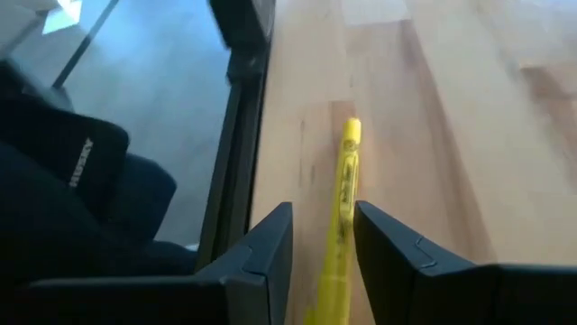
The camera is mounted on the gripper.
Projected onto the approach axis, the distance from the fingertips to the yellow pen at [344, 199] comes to 1 cm.
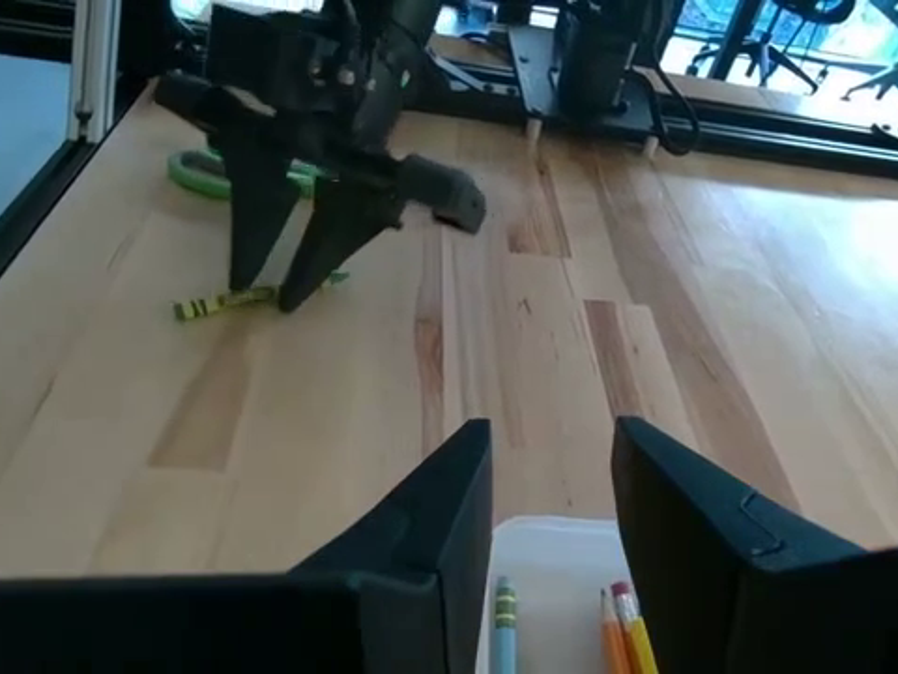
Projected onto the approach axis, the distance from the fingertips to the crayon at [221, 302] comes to 20 cm.
